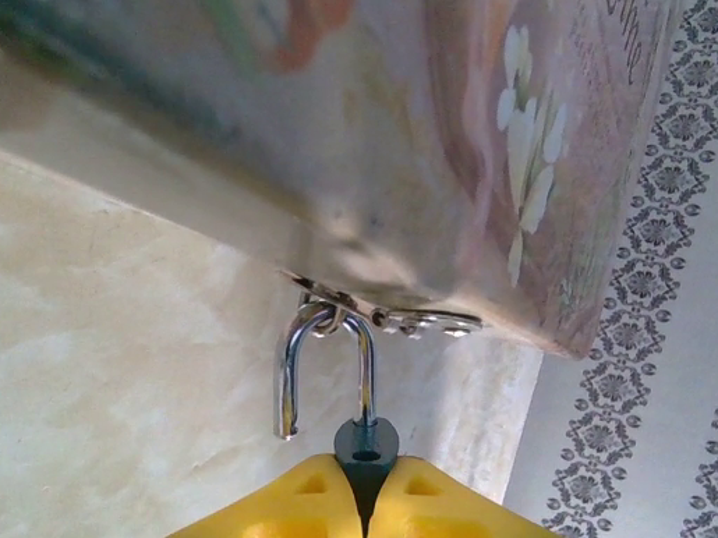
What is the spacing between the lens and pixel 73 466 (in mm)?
122

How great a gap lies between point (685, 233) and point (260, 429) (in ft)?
1.881

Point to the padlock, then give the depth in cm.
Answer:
(367, 441), 9.2 cm

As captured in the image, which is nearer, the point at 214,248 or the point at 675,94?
the point at 214,248

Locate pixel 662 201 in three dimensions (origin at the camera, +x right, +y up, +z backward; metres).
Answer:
(0.337, 0.075, -0.608)

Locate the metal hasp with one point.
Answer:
[411,322]

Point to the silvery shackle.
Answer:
(367, 371)

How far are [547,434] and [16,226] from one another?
2.074 ft

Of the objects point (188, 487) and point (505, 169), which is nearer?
point (505, 169)

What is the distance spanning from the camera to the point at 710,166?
1.936 feet

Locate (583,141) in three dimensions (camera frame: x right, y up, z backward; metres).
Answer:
(0.040, 0.023, -0.099)

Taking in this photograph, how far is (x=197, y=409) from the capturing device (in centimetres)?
15.2

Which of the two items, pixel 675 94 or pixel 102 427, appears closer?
pixel 102 427

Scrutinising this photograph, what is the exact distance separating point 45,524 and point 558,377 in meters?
0.600

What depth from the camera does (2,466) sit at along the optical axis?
0.354 feet

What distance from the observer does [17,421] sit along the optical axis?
0.109 m

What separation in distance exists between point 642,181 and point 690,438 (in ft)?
0.930

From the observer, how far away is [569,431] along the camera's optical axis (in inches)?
24.40

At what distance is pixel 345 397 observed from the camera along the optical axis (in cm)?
22.5

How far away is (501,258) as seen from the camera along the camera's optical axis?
0.073 metres
